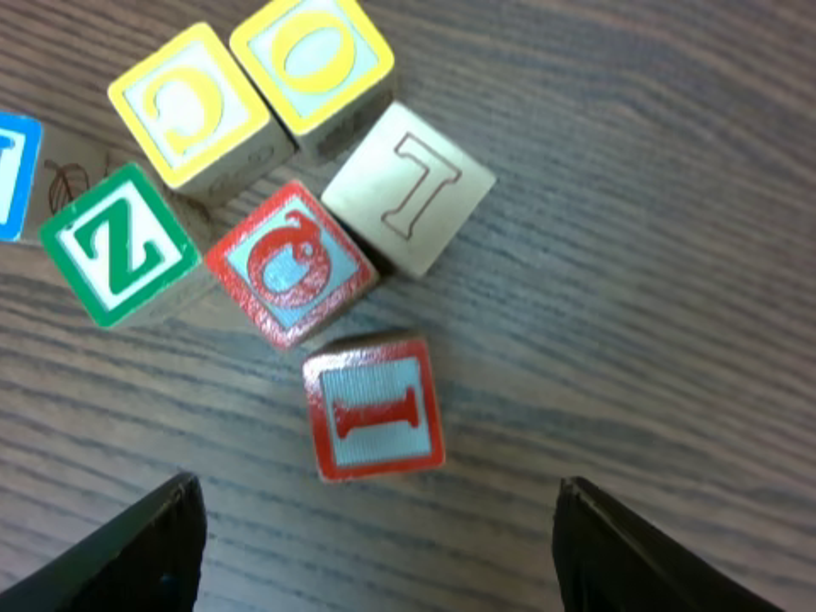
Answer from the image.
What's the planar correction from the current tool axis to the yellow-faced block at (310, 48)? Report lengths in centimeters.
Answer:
It's 1.6 cm left and 7.2 cm up in the gripper's frame.
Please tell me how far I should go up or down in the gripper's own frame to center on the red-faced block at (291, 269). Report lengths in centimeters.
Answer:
I'd say 2.5 cm up.
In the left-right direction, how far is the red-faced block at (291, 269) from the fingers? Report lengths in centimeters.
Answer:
For the red-faced block at (291, 269): 2.0 cm left.
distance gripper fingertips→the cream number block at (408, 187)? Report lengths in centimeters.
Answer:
I'd put it at 6.9 cm.
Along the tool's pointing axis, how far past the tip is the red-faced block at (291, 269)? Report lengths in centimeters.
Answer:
Roughly 4.8 cm.
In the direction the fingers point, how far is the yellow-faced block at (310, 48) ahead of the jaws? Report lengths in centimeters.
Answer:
The yellow-faced block at (310, 48): 6.8 cm.
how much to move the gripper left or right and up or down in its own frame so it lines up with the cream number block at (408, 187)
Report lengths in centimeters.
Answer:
You'd move 0.7 cm right and 4.3 cm up.
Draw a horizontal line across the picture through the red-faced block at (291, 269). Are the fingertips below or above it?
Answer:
The fingertips appear below the red-faced block at (291, 269) in the picture.
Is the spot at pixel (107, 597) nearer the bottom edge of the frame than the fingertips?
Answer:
Yes.
